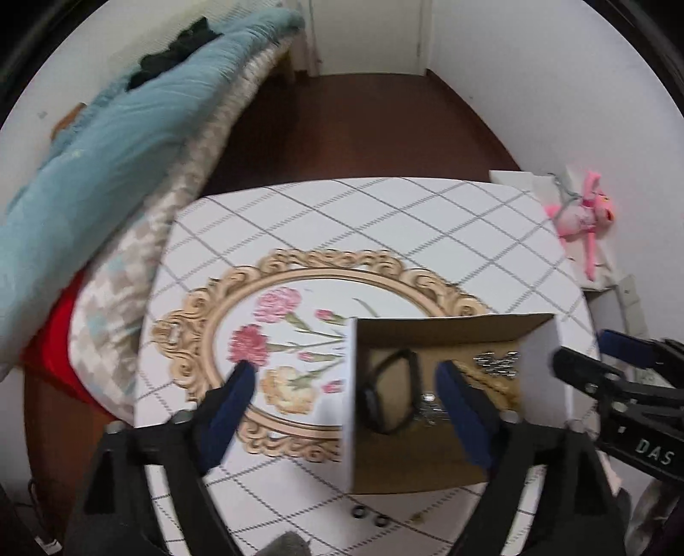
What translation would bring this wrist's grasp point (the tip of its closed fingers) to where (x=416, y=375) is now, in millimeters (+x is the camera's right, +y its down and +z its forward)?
(61, 38, 78)

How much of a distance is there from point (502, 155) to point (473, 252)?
1.12m

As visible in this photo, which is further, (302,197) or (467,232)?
(302,197)

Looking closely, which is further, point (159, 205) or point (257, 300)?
point (159, 205)

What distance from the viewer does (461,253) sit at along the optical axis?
27.6 cm

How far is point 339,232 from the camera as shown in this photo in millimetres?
294

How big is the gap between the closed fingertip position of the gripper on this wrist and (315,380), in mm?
109

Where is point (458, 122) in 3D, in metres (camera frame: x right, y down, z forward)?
(0.647, -0.947, 1.163)

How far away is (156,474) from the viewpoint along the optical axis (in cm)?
17.6

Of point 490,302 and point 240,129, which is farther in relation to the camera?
point 240,129

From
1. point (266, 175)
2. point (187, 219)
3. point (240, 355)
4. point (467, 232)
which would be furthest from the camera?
point (266, 175)

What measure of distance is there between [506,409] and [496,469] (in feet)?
0.65

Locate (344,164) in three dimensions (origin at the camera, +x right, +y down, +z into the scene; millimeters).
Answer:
(4, -517, 993)

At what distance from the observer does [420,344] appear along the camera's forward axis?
221 mm

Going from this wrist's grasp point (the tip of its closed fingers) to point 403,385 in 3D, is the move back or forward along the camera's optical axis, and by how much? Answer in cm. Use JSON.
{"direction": "forward", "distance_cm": 8.7}

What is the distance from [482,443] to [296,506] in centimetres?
20.0

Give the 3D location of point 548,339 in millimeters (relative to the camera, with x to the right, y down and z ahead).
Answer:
(178, 43, 174)

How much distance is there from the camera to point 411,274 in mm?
267

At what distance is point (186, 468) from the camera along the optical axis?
4.8cm

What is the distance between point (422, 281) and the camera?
263mm

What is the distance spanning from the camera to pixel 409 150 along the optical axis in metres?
1.03

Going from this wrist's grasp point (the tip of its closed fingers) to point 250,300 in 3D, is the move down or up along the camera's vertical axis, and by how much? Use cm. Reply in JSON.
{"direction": "up", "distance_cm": 2.4}

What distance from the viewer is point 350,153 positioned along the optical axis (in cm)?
102.3

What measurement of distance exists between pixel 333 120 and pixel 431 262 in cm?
124.3

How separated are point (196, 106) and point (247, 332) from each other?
45.4 cm

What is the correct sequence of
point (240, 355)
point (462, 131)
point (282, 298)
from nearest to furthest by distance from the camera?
point (240, 355), point (282, 298), point (462, 131)

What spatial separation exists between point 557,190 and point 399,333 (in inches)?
34.87
